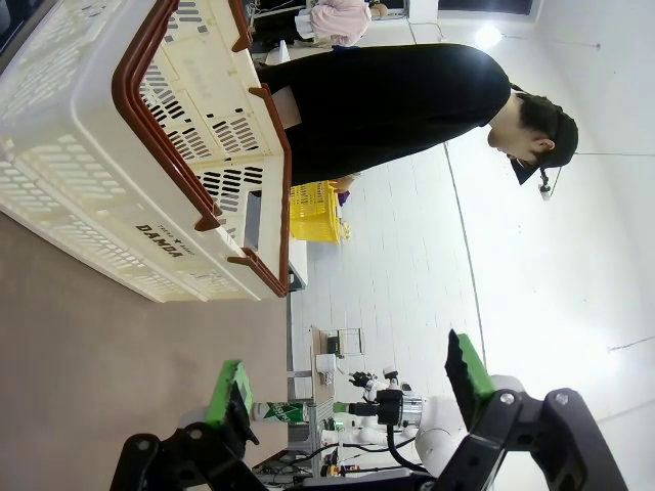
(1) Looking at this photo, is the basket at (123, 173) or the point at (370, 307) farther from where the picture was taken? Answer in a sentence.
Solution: For the basket at (123, 173) versus the point at (370, 307), the deeper object is the point at (370, 307).
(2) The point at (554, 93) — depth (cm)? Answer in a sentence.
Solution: Along the camera's viewing axis, the point at (554, 93) is 427.3 cm out.
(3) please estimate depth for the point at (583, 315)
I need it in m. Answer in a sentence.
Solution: From where the picture was taken, the point at (583, 315) is about 3.578 m away.
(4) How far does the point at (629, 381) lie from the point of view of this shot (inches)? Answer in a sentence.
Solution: The range from the camera to the point at (629, 381) is 125.9 in.
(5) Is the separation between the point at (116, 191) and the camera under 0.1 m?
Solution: No
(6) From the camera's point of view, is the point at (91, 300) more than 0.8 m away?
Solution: No
